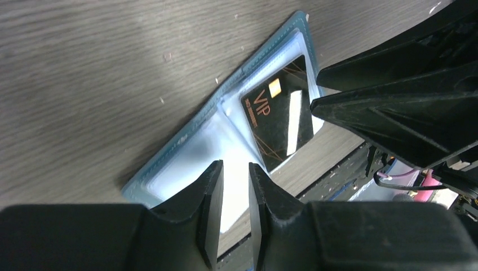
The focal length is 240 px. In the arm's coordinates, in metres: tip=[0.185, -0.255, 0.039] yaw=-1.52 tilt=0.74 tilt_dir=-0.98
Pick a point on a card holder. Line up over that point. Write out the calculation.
Card holder: at (251, 126)
Where the gripper would land: (218, 154)
Error right in the image ≈ 0.025 m
Error up in the image ≈ 0.015 m
Image right, in the arm's axes = (cos(yaw), sin(yaw)) = (cos(-1.52), sin(-1.52)) = (0.051, -0.999)
Image up, in the arm's axes = (-sin(yaw), cos(yaw)) = (0.999, 0.051)
Move = error right * image right + error up * image up = 0.025 * (0.051, -0.999) + 0.015 * (0.999, 0.051) = (0.016, -0.024) m
New position = tip + move = (0.185, -0.255) + (0.016, -0.024) = (0.201, -0.279) m
Length of the move = sqrt(0.016^2 + (-0.024)^2) = 0.029 m
Lined up before moving (within 0.02 m)? 0.029 >= 0.02, so no
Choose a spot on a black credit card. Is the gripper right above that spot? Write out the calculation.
Black credit card: at (276, 103)
Where the gripper would land: (218, 154)
Error right in the image ≈ 0.044 m
Error up in the image ≈ 0.028 m
Image right, in the arm's axes = (cos(yaw), sin(yaw)) = (cos(-1.52), sin(-1.52)) = (0.051, -0.999)
Image up, in the arm's axes = (-sin(yaw), cos(yaw)) = (0.999, 0.051)
Move = error right * image right + error up * image up = 0.044 * (0.051, -0.999) + 0.028 * (0.999, 0.051) = (0.030, -0.043) m
New position = tip + move = (0.185, -0.255) + (0.030, -0.043) = (0.215, -0.298) m
Length of the move = sqrt(0.030^2 + (-0.043)^2) = 0.052 m
Lined up (within 0.02 m)? 0.052 >= 0.02, so no
